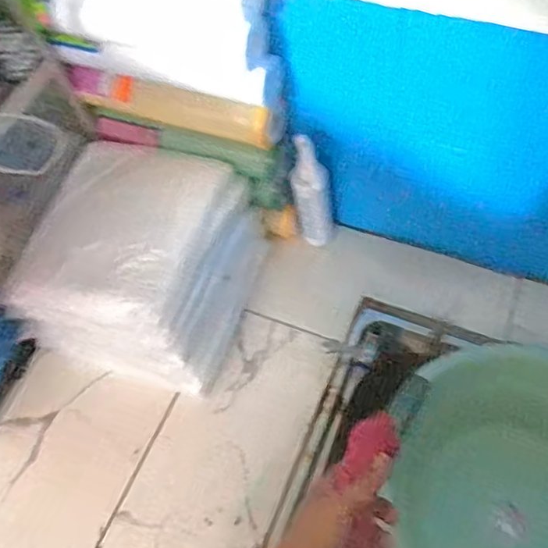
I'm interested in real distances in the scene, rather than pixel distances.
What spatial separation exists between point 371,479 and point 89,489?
0.418m

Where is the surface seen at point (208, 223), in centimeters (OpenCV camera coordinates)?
(-8.3, -6.6, 72.6)

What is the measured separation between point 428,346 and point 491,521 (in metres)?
0.227

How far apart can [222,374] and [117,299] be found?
192mm

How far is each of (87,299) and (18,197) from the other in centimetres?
16.7

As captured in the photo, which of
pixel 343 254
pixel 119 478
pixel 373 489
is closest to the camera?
pixel 373 489

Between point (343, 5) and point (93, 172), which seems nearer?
point (343, 5)

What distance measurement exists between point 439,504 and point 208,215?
0.456 metres

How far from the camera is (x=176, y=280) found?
27.41 inches

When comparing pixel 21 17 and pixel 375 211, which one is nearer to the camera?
pixel 21 17

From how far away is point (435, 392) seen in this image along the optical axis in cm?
74.3

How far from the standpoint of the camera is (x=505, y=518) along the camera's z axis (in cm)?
67.8

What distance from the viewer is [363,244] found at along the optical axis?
2.937 feet

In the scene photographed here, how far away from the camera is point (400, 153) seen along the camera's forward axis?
760 millimetres

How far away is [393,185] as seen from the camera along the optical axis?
31.41 inches

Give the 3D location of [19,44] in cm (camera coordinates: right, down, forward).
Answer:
(-30.4, -27.8, 68.2)

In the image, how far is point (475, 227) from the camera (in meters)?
0.809

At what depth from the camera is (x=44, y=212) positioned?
0.799 metres

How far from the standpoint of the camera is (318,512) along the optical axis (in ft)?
1.764

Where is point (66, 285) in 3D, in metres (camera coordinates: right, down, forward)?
(-0.256, 0.011, 0.733)

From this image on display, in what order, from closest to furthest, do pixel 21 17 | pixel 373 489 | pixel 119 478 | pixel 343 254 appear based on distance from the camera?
1. pixel 373 489
2. pixel 21 17
3. pixel 119 478
4. pixel 343 254

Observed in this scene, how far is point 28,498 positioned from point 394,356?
52.1cm

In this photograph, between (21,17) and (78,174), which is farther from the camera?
(78,174)
